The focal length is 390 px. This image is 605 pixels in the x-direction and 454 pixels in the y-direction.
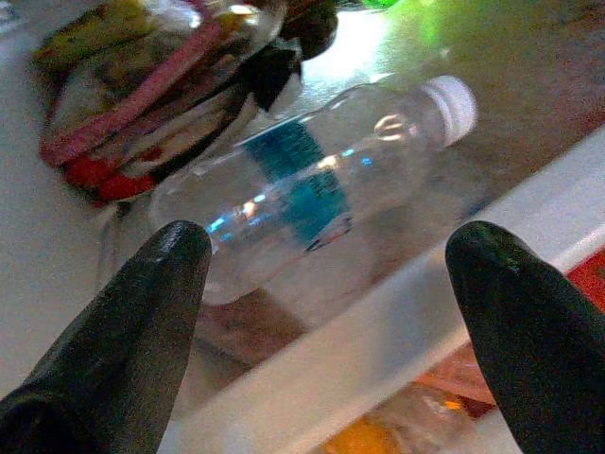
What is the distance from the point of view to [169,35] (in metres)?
0.317

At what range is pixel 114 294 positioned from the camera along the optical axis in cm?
6.9

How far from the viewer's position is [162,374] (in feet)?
0.234

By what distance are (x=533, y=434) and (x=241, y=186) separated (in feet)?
0.388

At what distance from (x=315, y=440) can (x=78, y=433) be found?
0.239 ft

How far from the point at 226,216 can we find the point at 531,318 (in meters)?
0.109

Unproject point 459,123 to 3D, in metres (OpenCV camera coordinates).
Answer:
(0.062, -0.041, 0.154)

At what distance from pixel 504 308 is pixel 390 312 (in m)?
0.045

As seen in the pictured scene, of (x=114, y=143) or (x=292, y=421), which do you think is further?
(x=114, y=143)

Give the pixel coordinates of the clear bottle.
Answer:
[312, 185]

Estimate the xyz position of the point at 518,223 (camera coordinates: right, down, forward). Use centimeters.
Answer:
(6.9, -0.1, 12.4)

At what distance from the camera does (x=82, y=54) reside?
1.107 feet

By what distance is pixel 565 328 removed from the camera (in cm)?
6.2

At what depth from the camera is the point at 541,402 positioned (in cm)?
6.7

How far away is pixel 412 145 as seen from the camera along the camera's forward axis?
0.157 meters

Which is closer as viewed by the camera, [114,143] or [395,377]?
[395,377]

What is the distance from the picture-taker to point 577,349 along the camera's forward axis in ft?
0.196
